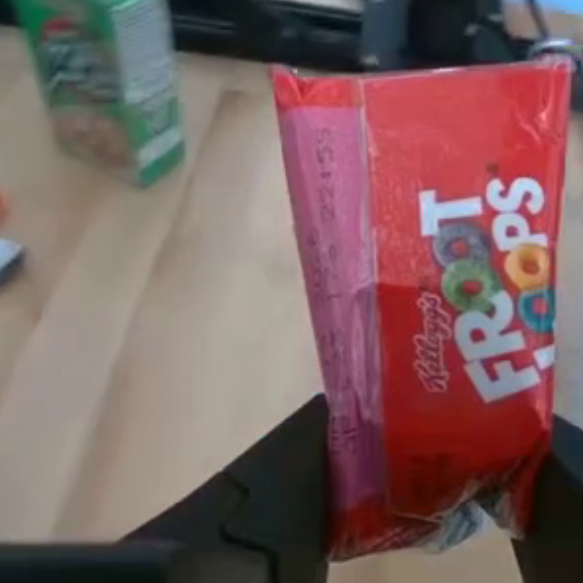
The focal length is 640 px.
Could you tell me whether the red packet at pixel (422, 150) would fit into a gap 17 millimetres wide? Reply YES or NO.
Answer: NO
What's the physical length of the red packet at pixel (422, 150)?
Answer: 63 millimetres
